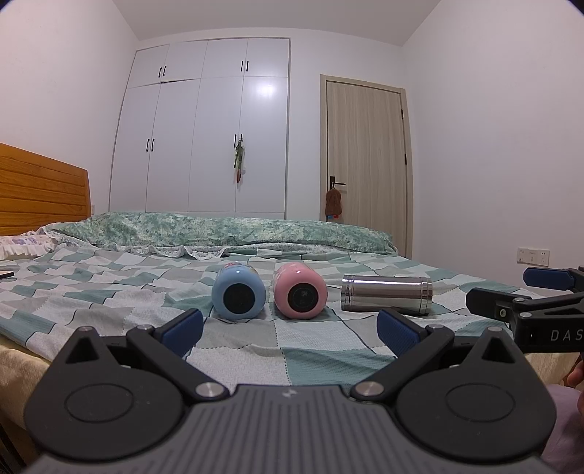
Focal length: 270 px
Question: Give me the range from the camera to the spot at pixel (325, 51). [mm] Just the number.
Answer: 2338

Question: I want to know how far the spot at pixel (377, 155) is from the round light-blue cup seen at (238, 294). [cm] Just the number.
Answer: 243.0

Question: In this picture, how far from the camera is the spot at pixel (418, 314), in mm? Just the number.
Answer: 399

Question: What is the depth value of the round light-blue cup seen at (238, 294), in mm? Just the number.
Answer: 384

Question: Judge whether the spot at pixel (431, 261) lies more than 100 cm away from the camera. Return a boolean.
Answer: True

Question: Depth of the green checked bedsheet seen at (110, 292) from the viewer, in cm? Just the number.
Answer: 42.5

